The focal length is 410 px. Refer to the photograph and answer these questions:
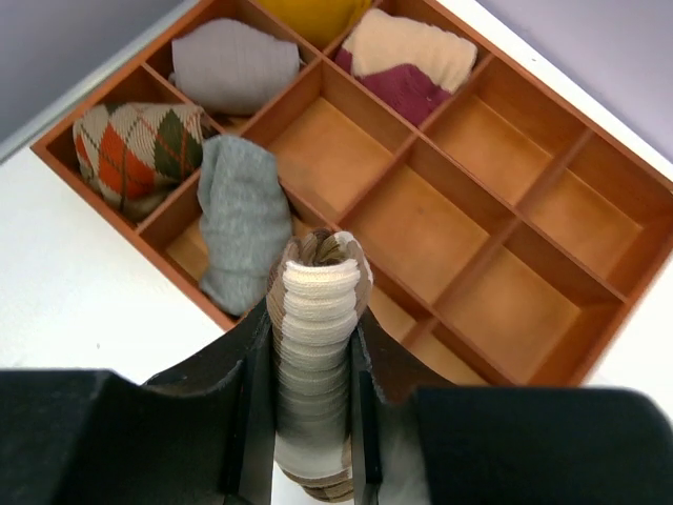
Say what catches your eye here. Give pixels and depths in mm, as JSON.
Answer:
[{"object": "cream-and-maroon roll", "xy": [405, 58], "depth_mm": 267}, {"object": "grey roll", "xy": [233, 65], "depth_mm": 267}, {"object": "argyle roll", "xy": [137, 147], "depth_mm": 238}, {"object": "orange divided tray", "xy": [494, 247], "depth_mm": 252}, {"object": "plain grey sock", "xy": [244, 216], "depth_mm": 243}]

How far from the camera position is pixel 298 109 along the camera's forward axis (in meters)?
0.30

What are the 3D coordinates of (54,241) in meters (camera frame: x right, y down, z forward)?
(-0.199, -0.010, 0.289)

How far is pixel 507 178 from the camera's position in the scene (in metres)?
0.31

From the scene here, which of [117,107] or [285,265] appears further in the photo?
[117,107]

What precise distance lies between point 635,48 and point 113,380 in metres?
0.38

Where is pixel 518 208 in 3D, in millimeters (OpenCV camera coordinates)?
(133, -33, 296)

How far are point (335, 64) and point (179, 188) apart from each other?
13.1 centimetres

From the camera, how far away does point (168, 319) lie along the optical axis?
282mm

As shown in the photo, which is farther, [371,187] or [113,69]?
[113,69]

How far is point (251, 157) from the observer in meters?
0.24

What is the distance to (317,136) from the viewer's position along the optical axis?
310 millimetres

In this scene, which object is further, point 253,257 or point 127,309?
point 127,309

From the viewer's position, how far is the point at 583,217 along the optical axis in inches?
12.03

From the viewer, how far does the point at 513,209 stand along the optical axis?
0.26 metres

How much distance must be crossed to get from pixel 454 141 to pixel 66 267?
29.7cm

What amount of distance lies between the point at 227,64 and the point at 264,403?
0.781ft

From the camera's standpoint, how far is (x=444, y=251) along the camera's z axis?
296 mm
